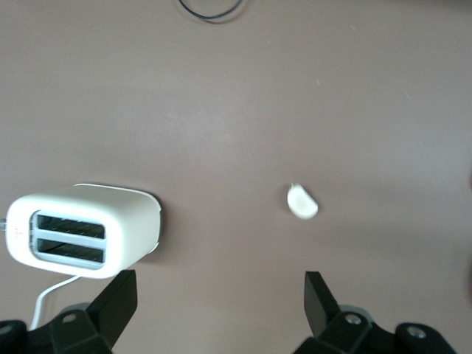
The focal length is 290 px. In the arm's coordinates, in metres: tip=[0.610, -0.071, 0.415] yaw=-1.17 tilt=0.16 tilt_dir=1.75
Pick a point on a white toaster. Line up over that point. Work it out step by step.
White toaster: pixel (80, 228)
Spot straight below the gripper: (265, 199)
Offset right in the image ≈ -0.315 m
Offset up in the image ≈ -0.037 m
Image right, in the arm's axes = (cos(yaw), sin(yaw)) = (cos(-1.17), sin(-1.17)) = (0.390, -0.921)
Image up, in the arm's axes = (-sin(yaw), cos(yaw)) = (0.921, 0.390)
Move = offset right × image right + offset up × image up = -0.315 × (0.390, -0.921) + (-0.037) × (0.921, 0.390) = (-0.157, 0.276) m
New position = tip + move = (0.610, -0.071) + (-0.157, 0.276) = (0.453, 0.205) m
Length of the move = √((-0.157)² + 0.276²) = 0.318 m
Lined up before the move (within 0.02 m)? 0.318 ≥ 0.02, so no
